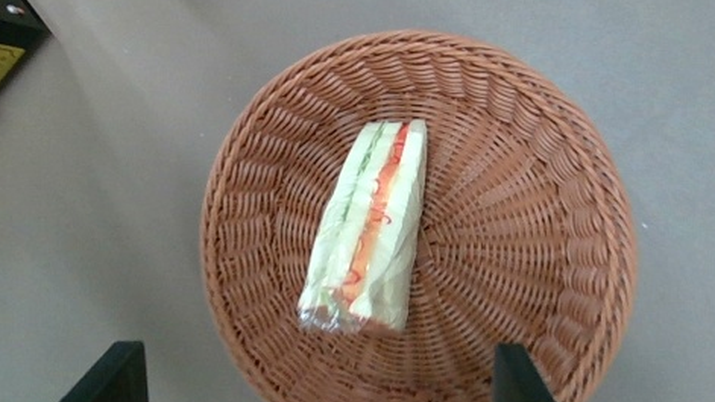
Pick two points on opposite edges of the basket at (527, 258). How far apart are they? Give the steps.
True size ≈ 29.2 cm
Edge pixels: (237, 365), (596, 132)
Size in pixels = sqrt((596 - 237)^2 + (365 - 132)^2) = 428 px
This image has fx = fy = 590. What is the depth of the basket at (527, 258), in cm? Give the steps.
Distance from the camera = focal length * true size / size in pixels = 590 * 29.2 / 428 = 40.3 cm
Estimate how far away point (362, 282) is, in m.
0.337
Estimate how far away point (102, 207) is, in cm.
51.7
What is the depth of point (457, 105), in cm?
42.0
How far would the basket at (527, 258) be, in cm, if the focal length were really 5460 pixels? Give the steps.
Distance from the camera = focal length * true size / size in pixels = 5460 * 29.2 / 428 = 372.5 cm
